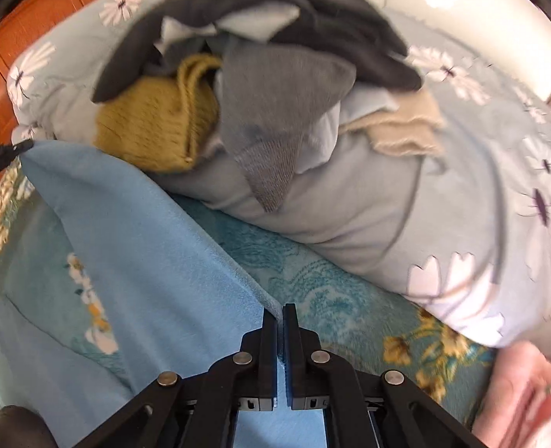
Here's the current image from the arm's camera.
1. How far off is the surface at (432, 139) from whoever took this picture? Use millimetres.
191 millimetres
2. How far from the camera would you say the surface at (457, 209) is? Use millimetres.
167 millimetres
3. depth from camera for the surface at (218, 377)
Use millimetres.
63 millimetres
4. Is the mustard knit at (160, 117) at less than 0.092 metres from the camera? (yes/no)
no
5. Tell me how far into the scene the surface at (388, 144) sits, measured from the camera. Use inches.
7.5 inches
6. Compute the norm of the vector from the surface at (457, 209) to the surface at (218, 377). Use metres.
0.217 metres
